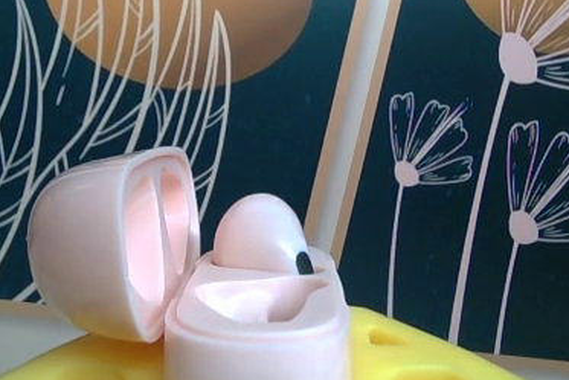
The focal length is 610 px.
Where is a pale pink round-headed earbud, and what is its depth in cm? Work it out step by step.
Pixel: (258, 234)
Opposite edges: (219, 227), (303, 237)
Size in the image = sqrt((303 - 219)^2 + (237 - 227)^2) = 85 px
True size ≈ 1.2 cm
Depth = focal length * true size / size in the image = 610 * 1.2 / 85 = 8.6 cm
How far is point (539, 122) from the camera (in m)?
0.604
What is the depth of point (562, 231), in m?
0.625
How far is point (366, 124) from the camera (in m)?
0.553
